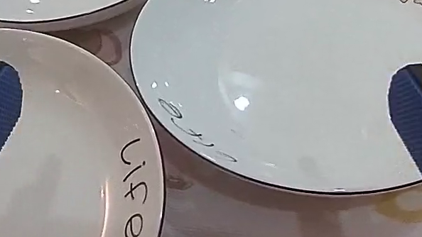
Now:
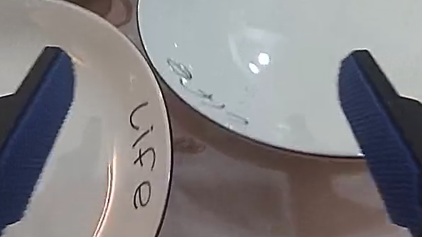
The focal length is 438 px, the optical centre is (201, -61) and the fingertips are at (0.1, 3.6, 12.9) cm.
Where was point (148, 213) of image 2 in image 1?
out of view
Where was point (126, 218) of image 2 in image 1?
out of view
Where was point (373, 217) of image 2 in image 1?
out of view
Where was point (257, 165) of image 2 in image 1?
[245, 202]
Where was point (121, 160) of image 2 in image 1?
[112, 192]
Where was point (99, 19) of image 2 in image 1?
[92, 56]
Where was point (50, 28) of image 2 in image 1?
[48, 64]
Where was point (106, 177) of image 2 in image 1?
[99, 209]
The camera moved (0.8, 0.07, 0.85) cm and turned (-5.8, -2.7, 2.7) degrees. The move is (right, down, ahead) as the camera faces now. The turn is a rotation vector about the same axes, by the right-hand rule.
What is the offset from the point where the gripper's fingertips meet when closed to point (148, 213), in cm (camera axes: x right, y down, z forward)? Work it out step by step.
Match in image 1: out of view, so can't triangulate
Depth by eye ≈ 12.6 cm
Right of the camera ≈ -1.8 cm
Down from the camera ≈ 9.3 cm
Offset = (right, down, depth) − fingertips = (-1.8, 9.3, 12.6) − (0.1, 3.6, 12.9) = (-1.9, 5.7, -0.3) cm
Is that point where the fingertips would close? no
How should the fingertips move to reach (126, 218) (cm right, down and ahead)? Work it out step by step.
Match in image 1: out of view, so can't triangulate
Depth by eye ≈ 13.4 cm
Right of the camera ≈ -2.7 cm
Down from the camera ≈ 10.2 cm
Offset = (right, down, depth) − fingertips = (-2.7, 10.2, 13.4) − (0.1, 3.6, 12.9) = (-2.8, 6.6, 0.5) cm
Is that point where the fingertips would close? no
